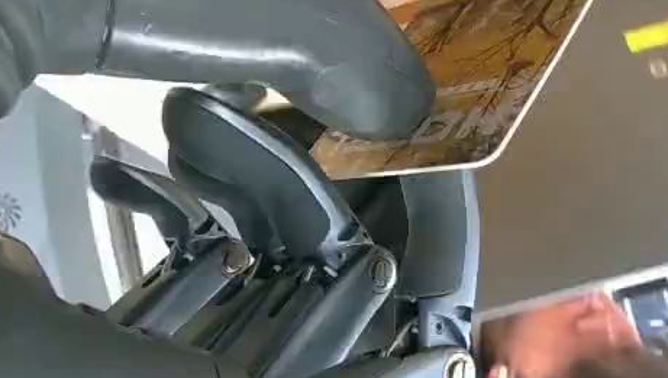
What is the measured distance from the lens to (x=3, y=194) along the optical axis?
4.676 feet

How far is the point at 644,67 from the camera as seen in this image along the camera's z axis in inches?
14.29

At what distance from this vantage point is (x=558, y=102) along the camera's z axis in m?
0.37

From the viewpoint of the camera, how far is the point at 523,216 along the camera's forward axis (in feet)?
1.12

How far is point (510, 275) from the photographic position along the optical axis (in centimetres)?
32.7

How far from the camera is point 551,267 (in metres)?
0.32

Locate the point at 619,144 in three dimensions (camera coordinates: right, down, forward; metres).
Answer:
(0.165, -0.026, 0.346)

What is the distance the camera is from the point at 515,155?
0.36 metres

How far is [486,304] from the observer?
323 mm

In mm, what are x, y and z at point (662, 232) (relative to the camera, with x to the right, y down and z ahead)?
(178, 23, 318)

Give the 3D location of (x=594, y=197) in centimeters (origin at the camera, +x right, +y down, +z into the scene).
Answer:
(14.6, 0.5, 33.6)

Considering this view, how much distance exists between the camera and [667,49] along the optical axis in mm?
364
